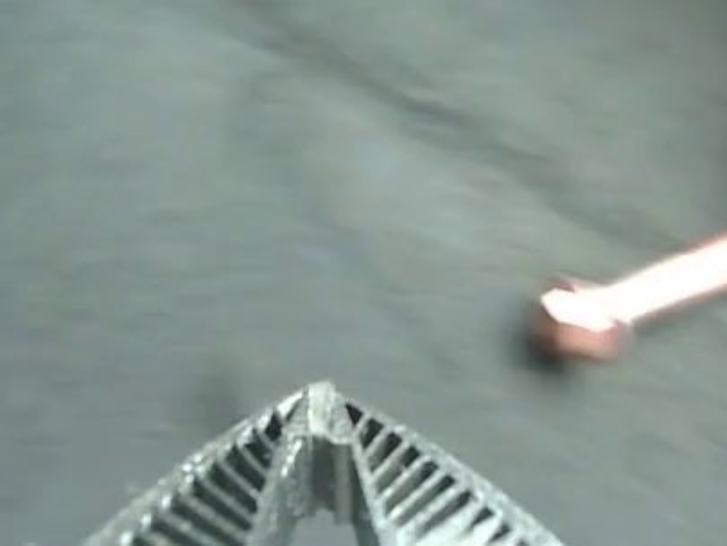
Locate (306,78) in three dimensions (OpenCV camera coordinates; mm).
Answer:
(-15, -49, 210)

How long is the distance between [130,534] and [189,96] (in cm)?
13.3

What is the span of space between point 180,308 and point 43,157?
0.047 m

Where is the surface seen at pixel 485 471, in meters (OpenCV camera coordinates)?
(0.028, 0.045, 0.185)

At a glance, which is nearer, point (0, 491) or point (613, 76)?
point (0, 491)

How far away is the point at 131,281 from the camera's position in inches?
7.23

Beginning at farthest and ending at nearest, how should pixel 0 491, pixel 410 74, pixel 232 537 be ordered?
pixel 410 74
pixel 0 491
pixel 232 537

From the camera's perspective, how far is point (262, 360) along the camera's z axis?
0.183 meters

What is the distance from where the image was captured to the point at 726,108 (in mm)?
236

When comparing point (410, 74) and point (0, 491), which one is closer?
point (0, 491)

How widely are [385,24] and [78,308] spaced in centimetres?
10.8

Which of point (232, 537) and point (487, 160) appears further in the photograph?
point (487, 160)

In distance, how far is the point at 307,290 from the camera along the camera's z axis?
191 millimetres

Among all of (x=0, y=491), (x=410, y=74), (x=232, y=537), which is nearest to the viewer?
(x=232, y=537)

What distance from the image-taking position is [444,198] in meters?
0.207

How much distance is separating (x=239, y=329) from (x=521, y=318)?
69 millimetres

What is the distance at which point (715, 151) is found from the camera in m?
0.230

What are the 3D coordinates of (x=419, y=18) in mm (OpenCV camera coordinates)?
(15, -69, 224)

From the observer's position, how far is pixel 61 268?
0.182 meters

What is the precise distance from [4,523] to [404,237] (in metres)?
0.106

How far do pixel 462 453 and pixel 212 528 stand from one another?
9.7cm

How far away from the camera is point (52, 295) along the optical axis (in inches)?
7.07

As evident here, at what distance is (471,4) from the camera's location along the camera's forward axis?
0.751 ft
